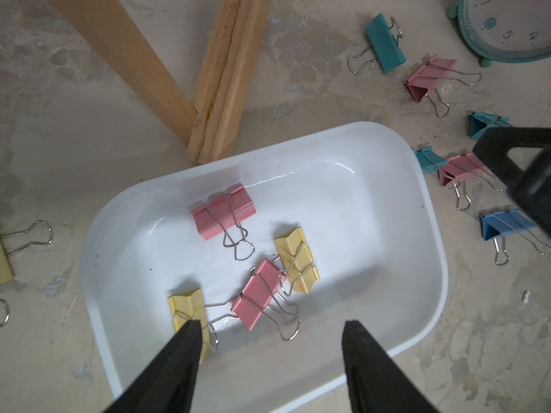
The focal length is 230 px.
<question>which one closer to camera, the surface at (462, 157) or the surface at (67, 165)?</question>
<answer>the surface at (67, 165)</answer>
<question>Order the yellow clip at (186, 304) and the teal clock at (527, 36) by distance to the camera: which is closest?</question>
<answer>the yellow clip</answer>
<question>Need depth of the surface at (271, 202) from the camera.</question>
<answer>218 mm</answer>
<question>What depth would a depth sensor at the camera report for the surface at (229, 136)?</question>
<answer>162 mm</answer>
<question>farther from camera: the surface at (480, 172) or the surface at (396, 318)?</question>
<answer>the surface at (480, 172)</answer>
<question>From where this photo was taken, how far away is the surface at (224, 214)?</question>
<answer>196 mm</answer>
<question>What is the Euclidean distance between the surface at (271, 202) and the teal clock at (527, 36)?</question>
<answer>309 mm</answer>
<question>The yellow clip at (186, 304) and the surface at (224, 214): distance?</question>
<answer>73 mm</answer>
